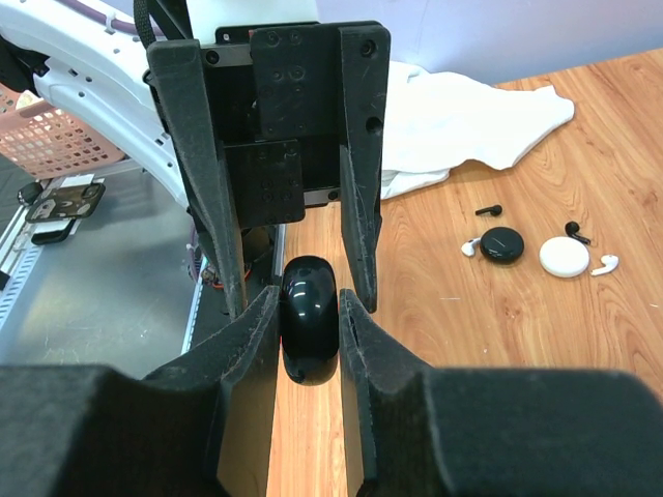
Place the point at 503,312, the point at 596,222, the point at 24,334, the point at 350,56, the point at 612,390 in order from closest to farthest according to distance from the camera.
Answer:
the point at 612,390 < the point at 350,56 < the point at 503,312 < the point at 596,222 < the point at 24,334

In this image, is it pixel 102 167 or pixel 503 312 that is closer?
pixel 503 312

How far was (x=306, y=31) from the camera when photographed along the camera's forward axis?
0.172m

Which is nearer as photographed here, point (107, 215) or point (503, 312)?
point (503, 312)

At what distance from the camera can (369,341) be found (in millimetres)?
95

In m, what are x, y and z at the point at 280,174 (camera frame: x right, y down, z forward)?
(-0.025, -0.037, 0.207)

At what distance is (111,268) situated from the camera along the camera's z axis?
2.108ft

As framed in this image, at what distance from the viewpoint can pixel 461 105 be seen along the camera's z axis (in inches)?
24.01

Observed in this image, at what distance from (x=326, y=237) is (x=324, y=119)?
377 mm

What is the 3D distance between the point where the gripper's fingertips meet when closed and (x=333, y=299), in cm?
1.4

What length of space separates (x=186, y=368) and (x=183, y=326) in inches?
19.54

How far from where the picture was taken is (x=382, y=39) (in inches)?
6.66

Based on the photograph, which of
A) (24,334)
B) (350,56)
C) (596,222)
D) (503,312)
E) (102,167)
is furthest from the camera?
(102,167)

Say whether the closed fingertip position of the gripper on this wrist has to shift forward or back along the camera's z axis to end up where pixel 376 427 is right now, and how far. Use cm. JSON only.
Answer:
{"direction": "back", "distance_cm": 9.8}

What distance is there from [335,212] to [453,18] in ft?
1.169

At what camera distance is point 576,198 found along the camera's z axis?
503 mm

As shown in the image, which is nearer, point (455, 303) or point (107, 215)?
point (455, 303)

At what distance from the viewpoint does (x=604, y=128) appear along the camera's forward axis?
21.92 inches

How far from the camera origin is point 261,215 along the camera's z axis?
0.722ft

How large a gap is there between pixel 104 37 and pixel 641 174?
0.606 meters

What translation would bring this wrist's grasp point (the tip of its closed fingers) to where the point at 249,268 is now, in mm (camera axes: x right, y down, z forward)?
(-101, 11, 395)

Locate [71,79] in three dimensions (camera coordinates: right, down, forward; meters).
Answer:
(-0.253, -0.164, 0.393)

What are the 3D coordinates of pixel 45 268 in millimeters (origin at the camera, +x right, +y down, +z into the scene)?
(-487, 39, 685)

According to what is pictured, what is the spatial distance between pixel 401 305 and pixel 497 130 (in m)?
0.299

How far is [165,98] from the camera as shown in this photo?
0.162 m

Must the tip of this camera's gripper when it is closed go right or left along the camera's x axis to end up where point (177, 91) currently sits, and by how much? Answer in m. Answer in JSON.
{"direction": "left", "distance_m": 0.055}

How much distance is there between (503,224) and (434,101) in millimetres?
228
